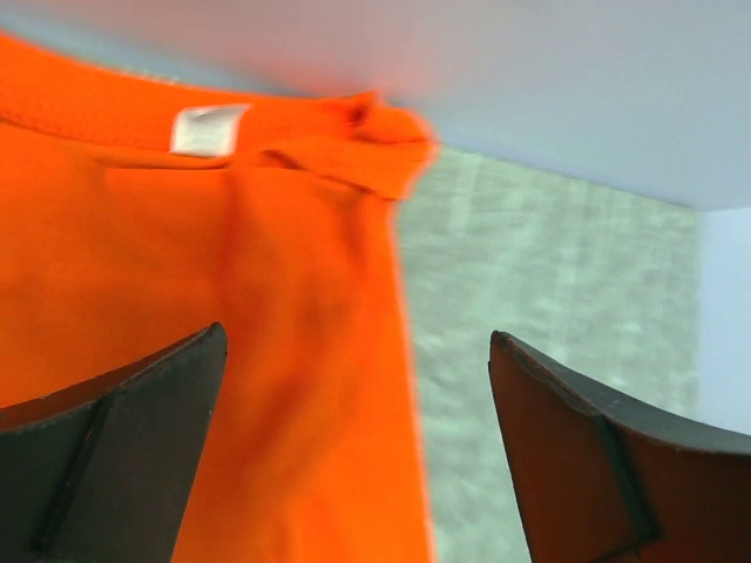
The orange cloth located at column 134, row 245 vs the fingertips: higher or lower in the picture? higher
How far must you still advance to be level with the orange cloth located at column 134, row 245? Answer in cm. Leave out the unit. 4.5
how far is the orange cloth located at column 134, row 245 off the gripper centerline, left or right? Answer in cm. left 9.0
